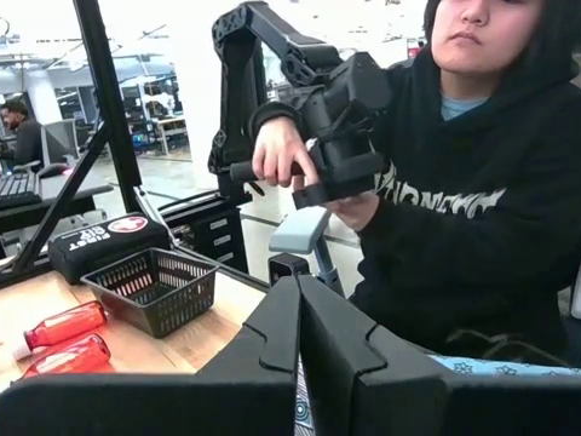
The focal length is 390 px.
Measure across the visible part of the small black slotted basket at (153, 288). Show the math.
Physical span ≈ 14.5 cm
Edge pixels: (109, 312), (215, 267)
Span in pixels = √((215 - 109)² + (312 - 267)²) = 115 px
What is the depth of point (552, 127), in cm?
46.3
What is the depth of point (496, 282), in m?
0.494
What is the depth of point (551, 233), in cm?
46.7
